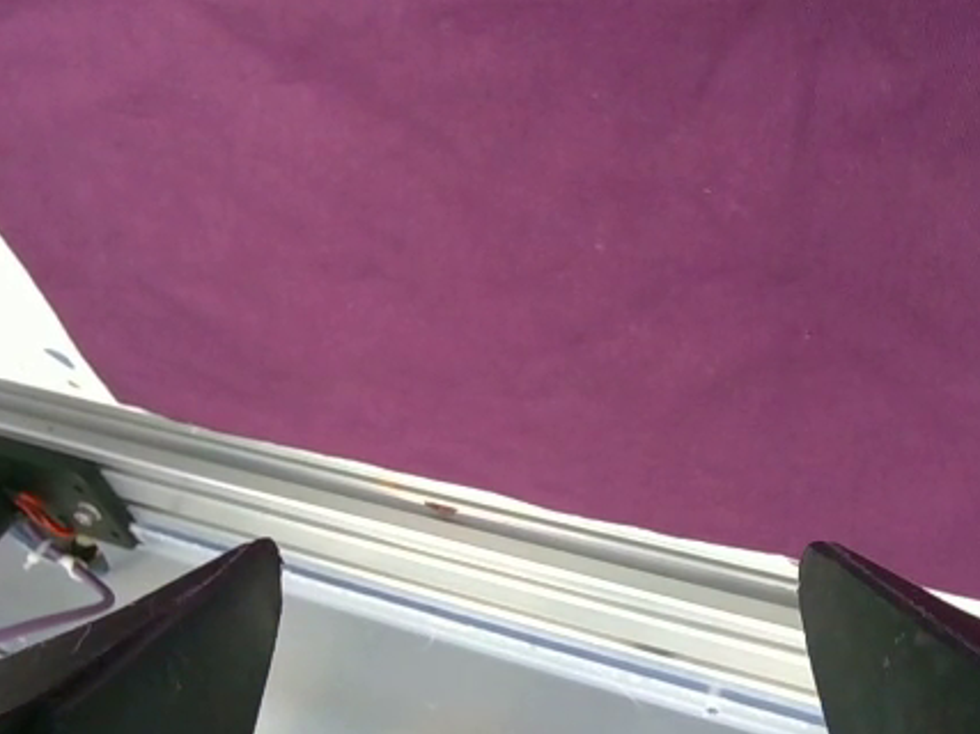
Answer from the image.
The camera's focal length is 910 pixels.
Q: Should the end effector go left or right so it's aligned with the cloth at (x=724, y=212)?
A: It's right for the cloth at (x=724, y=212).
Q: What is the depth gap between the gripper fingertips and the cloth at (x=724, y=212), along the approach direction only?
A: 0.10 m along the approach axis.
